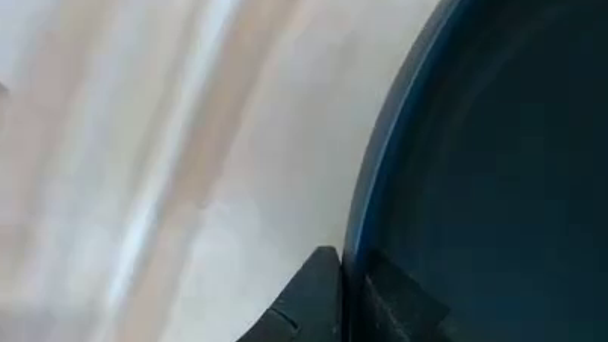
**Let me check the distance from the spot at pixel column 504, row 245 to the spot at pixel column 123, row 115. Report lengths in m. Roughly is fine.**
0.11

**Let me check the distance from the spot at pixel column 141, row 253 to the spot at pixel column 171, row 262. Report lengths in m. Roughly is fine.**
0.01

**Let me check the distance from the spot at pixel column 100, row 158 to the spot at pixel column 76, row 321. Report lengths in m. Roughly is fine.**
0.05

